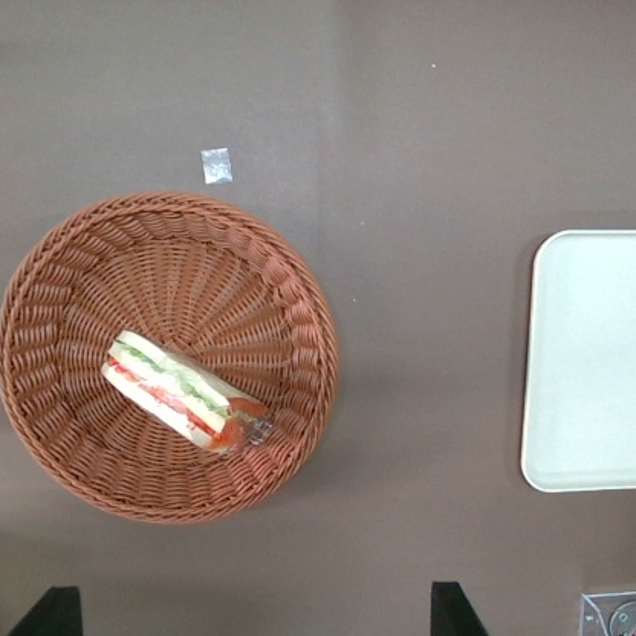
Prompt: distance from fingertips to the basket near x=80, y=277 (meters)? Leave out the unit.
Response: 0.438

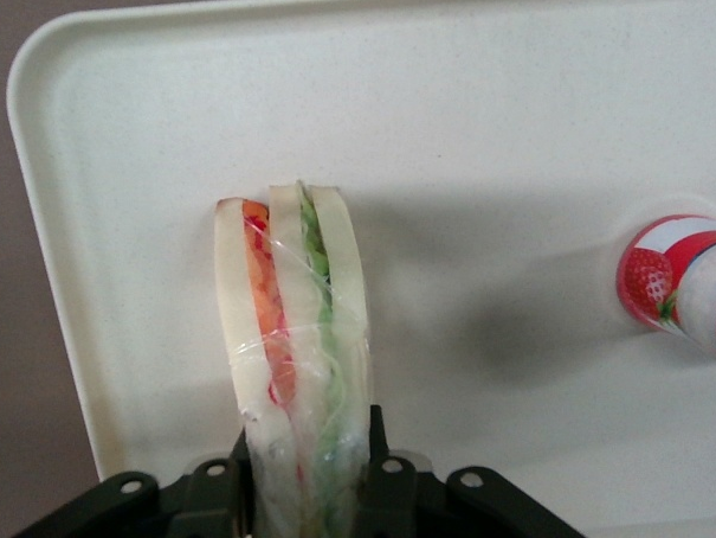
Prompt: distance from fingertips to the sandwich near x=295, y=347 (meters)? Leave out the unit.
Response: 0.048

